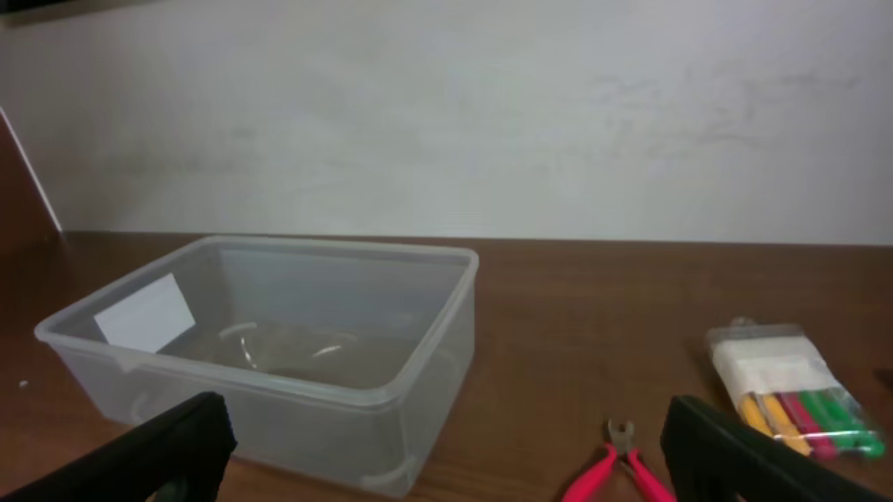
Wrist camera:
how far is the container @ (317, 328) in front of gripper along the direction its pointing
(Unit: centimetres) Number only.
33.0
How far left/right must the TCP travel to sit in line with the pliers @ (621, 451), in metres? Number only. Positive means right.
0.117
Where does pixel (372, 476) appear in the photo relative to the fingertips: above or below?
below
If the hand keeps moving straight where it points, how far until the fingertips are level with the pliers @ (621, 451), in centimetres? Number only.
14.4
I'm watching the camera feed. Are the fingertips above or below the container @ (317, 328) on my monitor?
below
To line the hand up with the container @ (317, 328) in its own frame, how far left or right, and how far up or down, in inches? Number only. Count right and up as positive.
-5.3, -8.1
